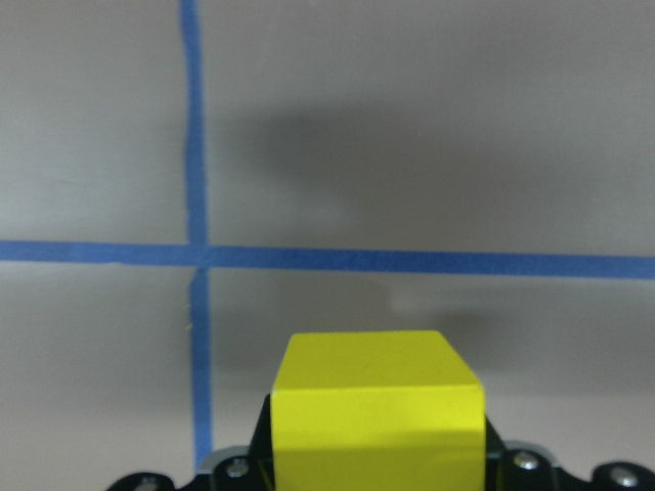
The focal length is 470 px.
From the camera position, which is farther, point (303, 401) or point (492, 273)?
point (492, 273)

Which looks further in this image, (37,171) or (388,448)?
(37,171)

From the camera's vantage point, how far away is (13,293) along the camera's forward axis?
22.3cm

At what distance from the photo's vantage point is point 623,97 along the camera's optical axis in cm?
19.0

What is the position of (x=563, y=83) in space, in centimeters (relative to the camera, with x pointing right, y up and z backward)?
(9.4, 6.6, -19.1)

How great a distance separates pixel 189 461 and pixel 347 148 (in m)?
0.165

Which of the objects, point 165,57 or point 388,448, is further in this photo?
point 165,57

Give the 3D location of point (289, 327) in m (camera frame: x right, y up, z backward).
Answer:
(-0.019, -0.036, -0.214)

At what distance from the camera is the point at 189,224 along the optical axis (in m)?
0.212

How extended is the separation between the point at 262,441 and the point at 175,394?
0.378 ft

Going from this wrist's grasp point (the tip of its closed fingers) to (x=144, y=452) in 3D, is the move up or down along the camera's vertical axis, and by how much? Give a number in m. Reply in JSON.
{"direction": "down", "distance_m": 0.042}

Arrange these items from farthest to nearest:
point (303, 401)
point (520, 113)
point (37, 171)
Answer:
point (37, 171) → point (520, 113) → point (303, 401)

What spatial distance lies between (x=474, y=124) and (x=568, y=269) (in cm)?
7.3

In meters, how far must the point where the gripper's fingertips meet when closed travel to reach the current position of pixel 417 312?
0.062

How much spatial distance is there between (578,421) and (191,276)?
0.184 meters

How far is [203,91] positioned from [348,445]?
15.7cm

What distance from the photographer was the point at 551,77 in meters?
0.191

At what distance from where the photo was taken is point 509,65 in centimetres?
19.2

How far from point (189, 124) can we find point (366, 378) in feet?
0.464

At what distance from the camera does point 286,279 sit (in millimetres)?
212

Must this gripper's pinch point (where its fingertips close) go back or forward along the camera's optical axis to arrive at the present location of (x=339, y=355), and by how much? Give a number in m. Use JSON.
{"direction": "back", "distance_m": 0.023}

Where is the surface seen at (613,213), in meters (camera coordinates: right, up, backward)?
(0.118, 0.014, -0.197)

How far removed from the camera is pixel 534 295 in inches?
8.02

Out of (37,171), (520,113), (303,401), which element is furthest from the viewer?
(37,171)

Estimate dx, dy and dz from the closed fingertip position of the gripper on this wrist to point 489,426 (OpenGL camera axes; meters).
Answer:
(0.030, 0.009, 0.033)

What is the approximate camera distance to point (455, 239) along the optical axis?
0.667ft

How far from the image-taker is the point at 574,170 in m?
0.196
